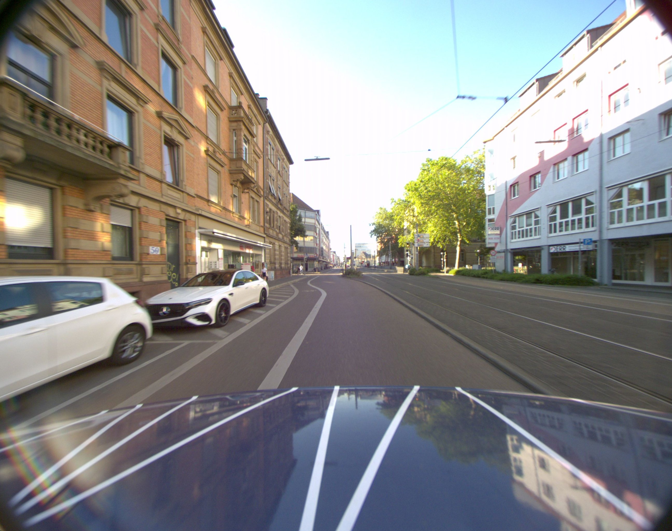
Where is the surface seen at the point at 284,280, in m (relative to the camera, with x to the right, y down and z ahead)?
(-5.58, 1.33, 25.00)

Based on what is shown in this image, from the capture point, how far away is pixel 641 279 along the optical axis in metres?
16.7

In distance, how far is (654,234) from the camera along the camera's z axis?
506 inches

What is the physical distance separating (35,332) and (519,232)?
29.6m

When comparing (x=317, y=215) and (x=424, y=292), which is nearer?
(x=424, y=292)

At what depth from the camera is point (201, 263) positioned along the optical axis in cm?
1373

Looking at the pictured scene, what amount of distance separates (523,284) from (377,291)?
1360 centimetres

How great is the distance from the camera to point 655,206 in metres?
12.8

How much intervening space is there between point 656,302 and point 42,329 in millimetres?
19904

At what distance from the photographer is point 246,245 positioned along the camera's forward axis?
19109mm

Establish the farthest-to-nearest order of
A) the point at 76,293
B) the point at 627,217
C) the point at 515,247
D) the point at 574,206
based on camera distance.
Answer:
the point at 515,247 → the point at 574,206 → the point at 627,217 → the point at 76,293

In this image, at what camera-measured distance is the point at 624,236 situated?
14277mm

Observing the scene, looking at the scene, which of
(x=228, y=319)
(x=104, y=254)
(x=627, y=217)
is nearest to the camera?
(x=228, y=319)

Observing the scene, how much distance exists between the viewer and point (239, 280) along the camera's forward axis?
26.3 feet

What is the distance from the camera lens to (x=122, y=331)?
378cm

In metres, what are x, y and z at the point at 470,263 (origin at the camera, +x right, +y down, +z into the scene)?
(29.45, -1.07, 52.20)

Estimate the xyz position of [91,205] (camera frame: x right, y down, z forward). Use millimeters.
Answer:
(-7510, -1900, 7216)

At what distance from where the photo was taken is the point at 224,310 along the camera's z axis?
6367 mm

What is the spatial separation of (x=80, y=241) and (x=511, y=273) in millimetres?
30463

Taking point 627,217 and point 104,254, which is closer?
point 104,254

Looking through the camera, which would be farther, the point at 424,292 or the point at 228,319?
the point at 424,292

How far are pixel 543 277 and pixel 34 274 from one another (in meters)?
25.9

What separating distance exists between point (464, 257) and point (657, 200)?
38.1m
